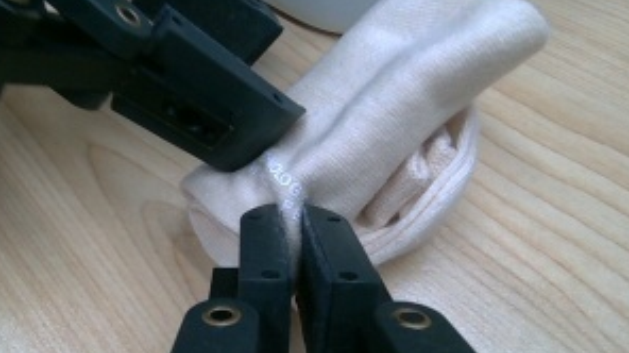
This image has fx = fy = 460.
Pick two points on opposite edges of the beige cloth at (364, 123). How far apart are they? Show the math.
True span ≈ 4.4 cm
Edges: (315, 69), (445, 212)
Span in pixels = √((445 − 315)² + (212 − 69)²) = 193 px
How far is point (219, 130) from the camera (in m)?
0.10
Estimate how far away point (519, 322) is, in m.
0.11
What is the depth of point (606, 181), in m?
0.13
